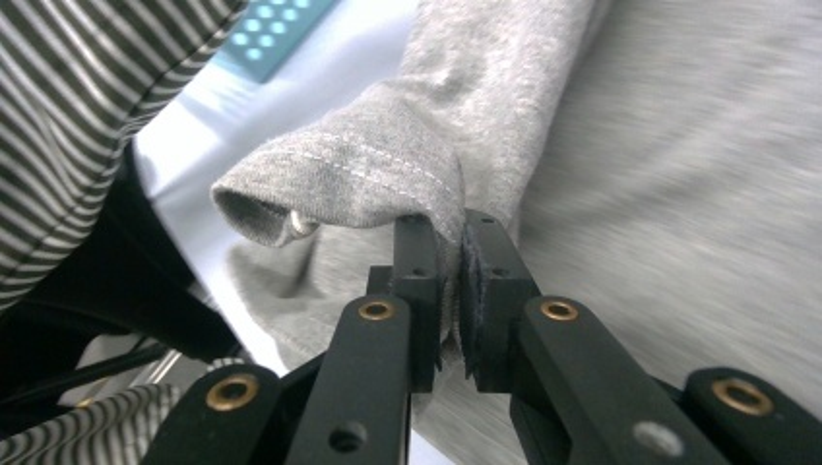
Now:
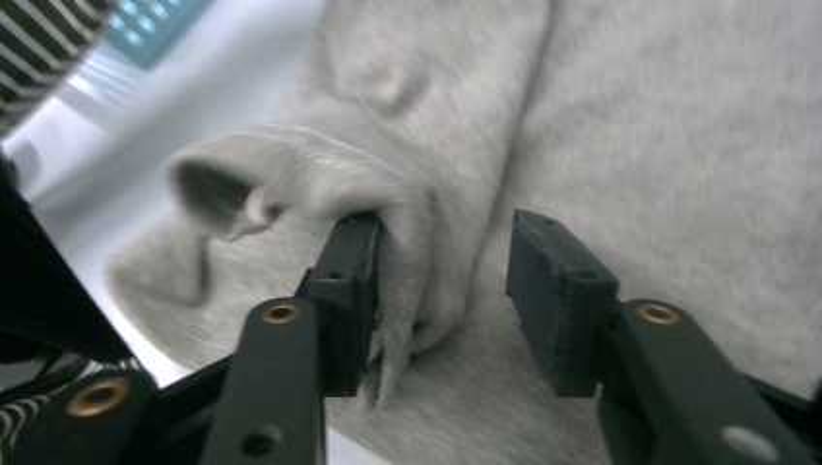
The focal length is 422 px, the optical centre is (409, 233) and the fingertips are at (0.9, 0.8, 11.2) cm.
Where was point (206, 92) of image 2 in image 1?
[311, 97]
